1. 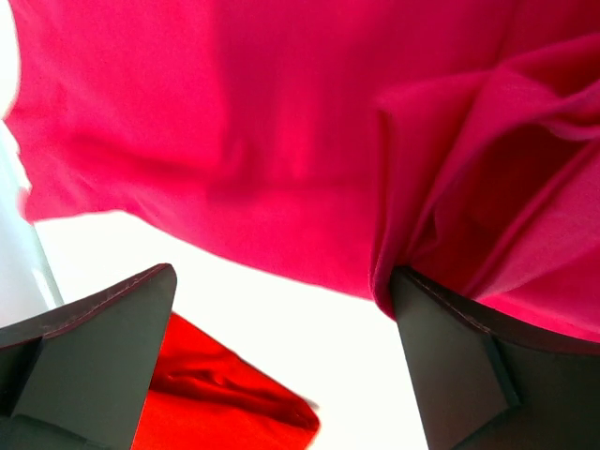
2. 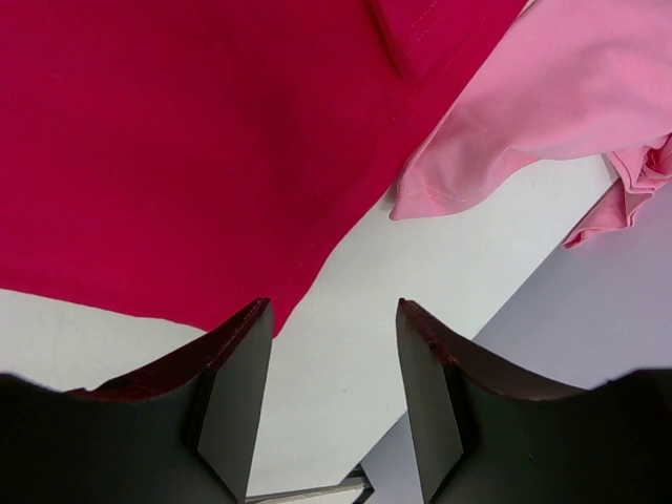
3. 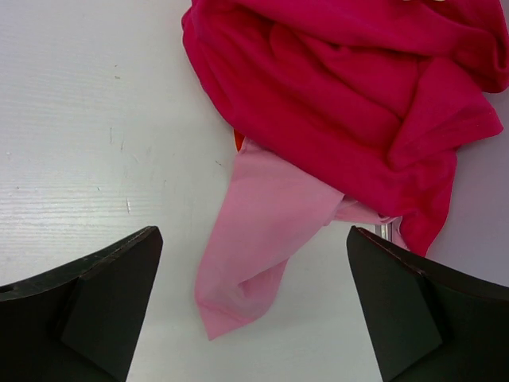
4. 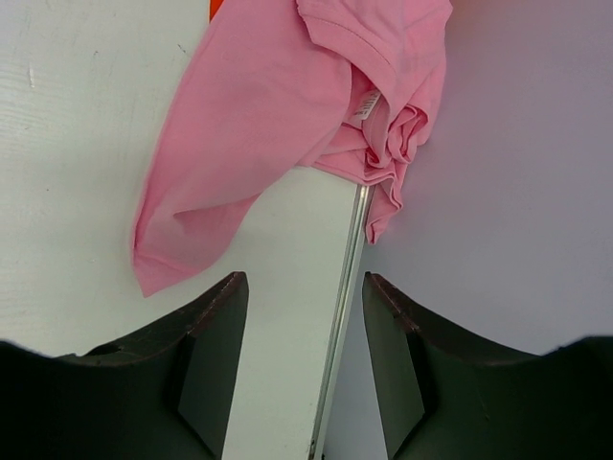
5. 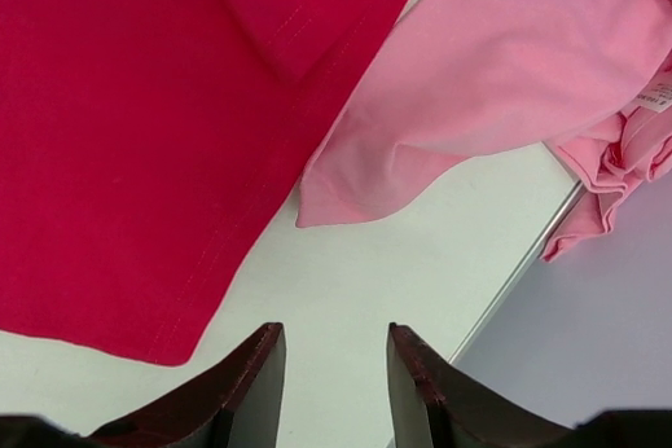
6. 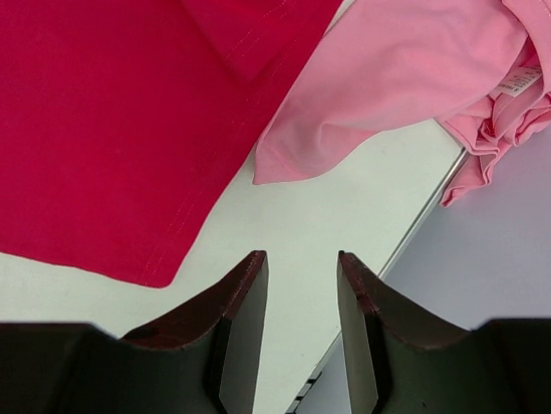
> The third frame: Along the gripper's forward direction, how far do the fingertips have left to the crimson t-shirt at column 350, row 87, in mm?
164 millimeters ahead.
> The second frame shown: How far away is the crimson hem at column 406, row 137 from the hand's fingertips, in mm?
I estimate 99 millimeters.
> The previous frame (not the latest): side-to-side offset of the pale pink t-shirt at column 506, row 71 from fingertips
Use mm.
About 83 millimeters right.
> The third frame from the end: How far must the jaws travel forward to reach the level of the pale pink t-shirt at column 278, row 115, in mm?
152 millimeters from the fingertips.
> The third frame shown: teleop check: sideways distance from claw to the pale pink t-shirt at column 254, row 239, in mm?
Maybe 2 millimeters right.
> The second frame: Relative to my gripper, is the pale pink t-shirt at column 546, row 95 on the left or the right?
My answer: right.
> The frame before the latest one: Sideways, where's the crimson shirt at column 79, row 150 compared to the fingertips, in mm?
Roughly 106 millimeters left for the crimson shirt at column 79, row 150.
